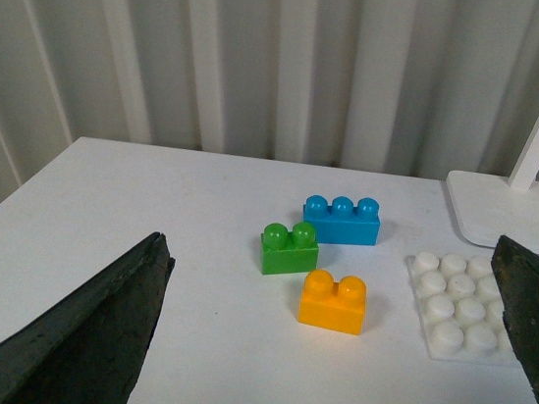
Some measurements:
If the gripper moves 450 mm in the direction it points, is it still short of the yellow block at x=332, y=302, or not?
Answer: no
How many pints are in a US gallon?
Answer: Eight pints
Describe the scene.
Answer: A few colourful toy bricks sit near the middle of a white table, with a white studded plate off to the right. Pale grey curtains hang behind the table, and two dark gripper fingers reach in from the left and right edges.
sideways offset the yellow block at x=332, y=302 vs gripper
Tell me briefly.
Answer: Around 32 mm to the right.
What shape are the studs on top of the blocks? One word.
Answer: Round
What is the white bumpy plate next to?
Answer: It is next to the black gripper finger on the right side of the view.
